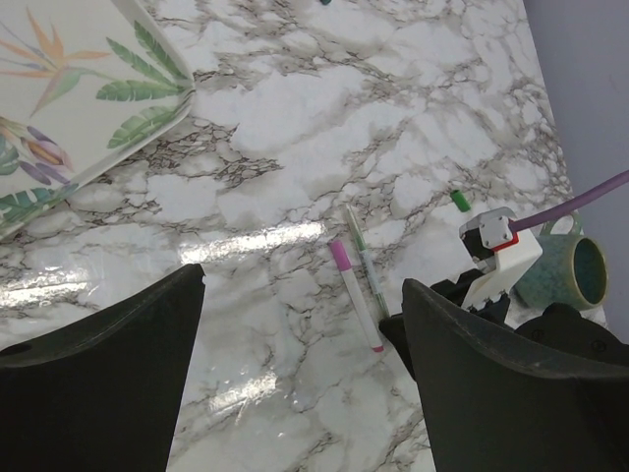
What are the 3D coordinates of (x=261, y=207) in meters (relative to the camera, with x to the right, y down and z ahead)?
(-0.052, -0.031, 0.362)

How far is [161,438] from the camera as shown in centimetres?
11.1

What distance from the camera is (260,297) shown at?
13.72 inches

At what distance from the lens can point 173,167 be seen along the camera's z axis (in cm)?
32.6

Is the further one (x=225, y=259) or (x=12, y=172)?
(x=225, y=259)

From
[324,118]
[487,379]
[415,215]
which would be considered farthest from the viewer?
[415,215]

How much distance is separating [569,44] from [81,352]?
0.867m

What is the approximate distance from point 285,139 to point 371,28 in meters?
0.209

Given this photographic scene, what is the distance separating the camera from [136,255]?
30.1 centimetres

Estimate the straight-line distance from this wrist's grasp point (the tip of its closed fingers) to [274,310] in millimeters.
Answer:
212

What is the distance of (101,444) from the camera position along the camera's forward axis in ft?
0.267

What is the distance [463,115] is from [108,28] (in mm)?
441

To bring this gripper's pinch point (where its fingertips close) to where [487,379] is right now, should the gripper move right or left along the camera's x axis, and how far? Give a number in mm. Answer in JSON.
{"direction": "right", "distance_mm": 40}

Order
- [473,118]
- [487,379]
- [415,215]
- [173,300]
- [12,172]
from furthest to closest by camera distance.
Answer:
[473,118]
[415,215]
[12,172]
[173,300]
[487,379]

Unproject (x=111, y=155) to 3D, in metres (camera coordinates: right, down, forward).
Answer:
(-0.160, -0.066, 0.298)

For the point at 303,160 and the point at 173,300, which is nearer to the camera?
the point at 173,300

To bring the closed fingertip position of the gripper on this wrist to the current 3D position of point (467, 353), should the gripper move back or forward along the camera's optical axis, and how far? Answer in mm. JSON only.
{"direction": "back", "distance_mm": 64}

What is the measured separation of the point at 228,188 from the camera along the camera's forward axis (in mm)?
348

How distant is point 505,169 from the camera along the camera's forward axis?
1.877 feet

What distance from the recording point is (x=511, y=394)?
0.214 ft

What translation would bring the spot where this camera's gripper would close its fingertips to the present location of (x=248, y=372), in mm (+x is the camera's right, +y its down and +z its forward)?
(-53, 95, 184)

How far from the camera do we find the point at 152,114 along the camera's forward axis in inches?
12.57

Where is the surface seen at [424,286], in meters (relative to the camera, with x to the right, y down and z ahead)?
(0.036, 0.016, 0.131)

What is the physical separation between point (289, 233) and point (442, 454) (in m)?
0.284

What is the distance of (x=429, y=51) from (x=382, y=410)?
1.516 ft

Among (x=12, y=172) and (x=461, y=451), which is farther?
(x=12, y=172)

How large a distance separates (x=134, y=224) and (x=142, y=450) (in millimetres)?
237
